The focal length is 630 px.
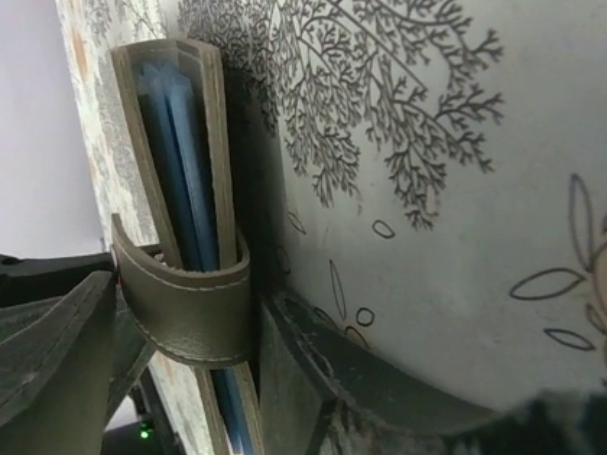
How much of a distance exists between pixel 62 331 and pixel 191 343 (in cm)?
4.1

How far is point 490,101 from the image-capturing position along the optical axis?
0.068 meters

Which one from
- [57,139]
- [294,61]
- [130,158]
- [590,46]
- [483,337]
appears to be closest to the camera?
[590,46]

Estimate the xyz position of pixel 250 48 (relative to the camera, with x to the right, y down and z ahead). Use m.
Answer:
(-0.011, -0.036, 0.124)

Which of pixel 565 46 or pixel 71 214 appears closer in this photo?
pixel 565 46

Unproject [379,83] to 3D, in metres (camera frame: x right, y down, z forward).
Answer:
(0.010, -0.019, 0.085)

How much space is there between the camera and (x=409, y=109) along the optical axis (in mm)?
80

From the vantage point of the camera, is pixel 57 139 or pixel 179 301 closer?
pixel 179 301

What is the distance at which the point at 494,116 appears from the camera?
0.223ft

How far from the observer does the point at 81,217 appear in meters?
0.673

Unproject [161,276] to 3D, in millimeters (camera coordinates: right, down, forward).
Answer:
(-30, 10, 128)

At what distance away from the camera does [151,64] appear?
0.454ft

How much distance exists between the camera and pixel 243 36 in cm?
12.5

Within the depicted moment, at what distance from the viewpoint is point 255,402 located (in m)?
0.149

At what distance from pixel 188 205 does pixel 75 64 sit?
1.298ft

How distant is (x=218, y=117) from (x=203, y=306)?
40 mm

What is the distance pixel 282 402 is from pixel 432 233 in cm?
3.7

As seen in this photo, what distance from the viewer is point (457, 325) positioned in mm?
84

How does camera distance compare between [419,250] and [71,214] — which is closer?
[419,250]

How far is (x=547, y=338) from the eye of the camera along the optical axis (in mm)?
70

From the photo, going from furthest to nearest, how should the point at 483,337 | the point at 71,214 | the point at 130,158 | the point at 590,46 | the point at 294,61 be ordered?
the point at 71,214, the point at 130,158, the point at 294,61, the point at 483,337, the point at 590,46

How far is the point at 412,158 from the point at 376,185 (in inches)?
0.42

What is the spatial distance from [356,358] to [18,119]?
602 millimetres
